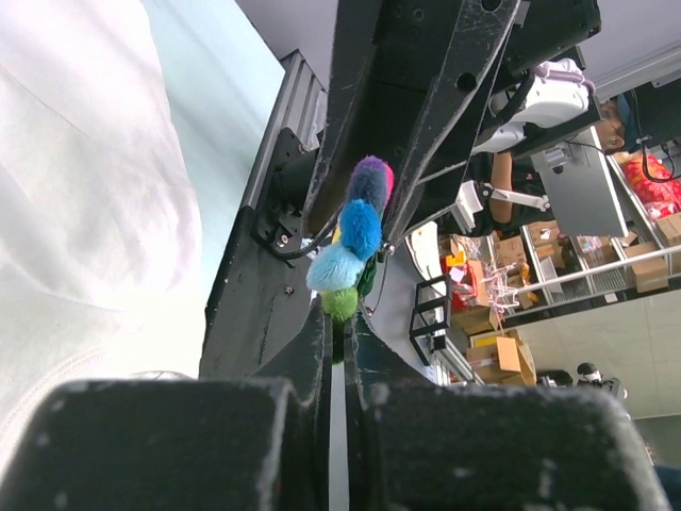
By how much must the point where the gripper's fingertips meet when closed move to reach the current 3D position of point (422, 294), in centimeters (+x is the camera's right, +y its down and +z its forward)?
(15.6, 5.2, 66.7)

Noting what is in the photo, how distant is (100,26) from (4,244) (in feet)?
0.693

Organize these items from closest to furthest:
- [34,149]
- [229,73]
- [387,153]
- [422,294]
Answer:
[387,153] → [34,149] → [229,73] → [422,294]

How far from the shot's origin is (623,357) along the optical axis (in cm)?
417.7

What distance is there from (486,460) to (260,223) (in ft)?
1.371

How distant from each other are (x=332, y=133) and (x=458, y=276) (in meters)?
3.768

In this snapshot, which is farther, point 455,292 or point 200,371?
point 455,292

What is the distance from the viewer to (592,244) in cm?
400.9

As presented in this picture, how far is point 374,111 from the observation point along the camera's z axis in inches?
7.45

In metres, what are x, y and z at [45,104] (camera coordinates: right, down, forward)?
(-0.199, -0.102, 0.274)

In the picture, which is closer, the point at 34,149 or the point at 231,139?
the point at 34,149

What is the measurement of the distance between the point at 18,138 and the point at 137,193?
3.13 inches

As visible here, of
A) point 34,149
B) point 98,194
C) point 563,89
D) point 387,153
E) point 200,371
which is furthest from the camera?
point 563,89

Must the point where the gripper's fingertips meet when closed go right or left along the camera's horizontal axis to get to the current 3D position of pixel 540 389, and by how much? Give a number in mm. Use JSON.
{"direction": "right", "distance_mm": 18}

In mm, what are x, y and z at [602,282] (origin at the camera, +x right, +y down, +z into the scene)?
(2519, 233, 4014)

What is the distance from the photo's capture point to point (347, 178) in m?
0.180

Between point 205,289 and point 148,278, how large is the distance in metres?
0.058

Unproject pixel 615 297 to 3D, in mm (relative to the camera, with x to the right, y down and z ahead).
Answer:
(2634, 377, 3997)

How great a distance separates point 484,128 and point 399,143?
0.153 meters

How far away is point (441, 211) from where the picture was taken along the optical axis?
0.211m

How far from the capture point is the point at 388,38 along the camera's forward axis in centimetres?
18.1

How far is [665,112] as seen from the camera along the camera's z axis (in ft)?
2.597

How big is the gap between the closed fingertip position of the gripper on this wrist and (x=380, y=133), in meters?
0.089

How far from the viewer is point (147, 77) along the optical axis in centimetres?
36.4

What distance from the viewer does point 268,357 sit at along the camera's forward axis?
0.389m

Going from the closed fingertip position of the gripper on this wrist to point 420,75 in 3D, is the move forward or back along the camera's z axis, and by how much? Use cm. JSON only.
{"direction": "forward", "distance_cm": 3.3}
